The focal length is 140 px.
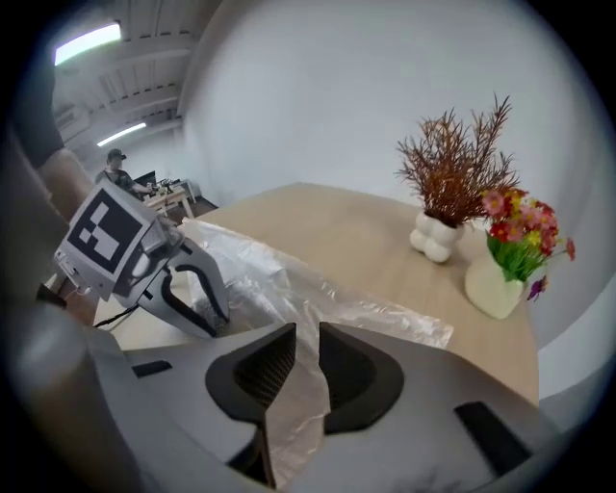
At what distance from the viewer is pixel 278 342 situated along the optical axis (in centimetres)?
7.8

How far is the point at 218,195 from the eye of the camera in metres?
2.043

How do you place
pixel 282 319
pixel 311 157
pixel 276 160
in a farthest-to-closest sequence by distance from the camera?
pixel 276 160 > pixel 311 157 > pixel 282 319

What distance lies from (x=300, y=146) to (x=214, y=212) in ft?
1.915

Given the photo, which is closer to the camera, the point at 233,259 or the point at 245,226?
the point at 233,259

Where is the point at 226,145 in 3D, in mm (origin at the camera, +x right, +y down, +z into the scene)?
(-888, -1092, 1248)

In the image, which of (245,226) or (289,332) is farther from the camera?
(245,226)

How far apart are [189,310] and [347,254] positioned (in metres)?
0.273

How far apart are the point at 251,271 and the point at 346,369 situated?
224 millimetres

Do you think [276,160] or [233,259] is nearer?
[233,259]

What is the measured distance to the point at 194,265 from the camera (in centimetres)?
14.7

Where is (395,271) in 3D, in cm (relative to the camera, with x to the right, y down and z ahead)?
(15.4, 4.2, 23.8)

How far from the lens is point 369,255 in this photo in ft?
0.906

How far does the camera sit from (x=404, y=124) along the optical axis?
15.07 inches

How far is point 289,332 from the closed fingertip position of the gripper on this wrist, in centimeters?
1.8

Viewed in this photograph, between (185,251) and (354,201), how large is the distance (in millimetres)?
533

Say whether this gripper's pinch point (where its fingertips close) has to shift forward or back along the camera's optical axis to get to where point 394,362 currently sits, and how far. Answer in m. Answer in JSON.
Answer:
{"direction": "back", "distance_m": 0.058}

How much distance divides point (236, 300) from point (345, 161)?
70.1 cm

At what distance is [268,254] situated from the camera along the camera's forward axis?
282mm

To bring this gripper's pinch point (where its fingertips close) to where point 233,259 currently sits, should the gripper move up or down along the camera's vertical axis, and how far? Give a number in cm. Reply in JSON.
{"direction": "up", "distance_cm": 2.8}

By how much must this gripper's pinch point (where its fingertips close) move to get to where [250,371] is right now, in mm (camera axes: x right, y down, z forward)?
(-20, 5, -54)

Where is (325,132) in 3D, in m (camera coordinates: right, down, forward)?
(0.080, -0.562, 0.598)

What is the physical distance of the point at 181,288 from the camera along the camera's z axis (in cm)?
21.6

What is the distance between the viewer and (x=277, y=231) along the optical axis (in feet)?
1.208

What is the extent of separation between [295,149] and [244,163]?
2.241ft

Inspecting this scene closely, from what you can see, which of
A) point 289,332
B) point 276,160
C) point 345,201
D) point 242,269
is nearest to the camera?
point 289,332

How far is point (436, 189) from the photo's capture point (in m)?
0.194
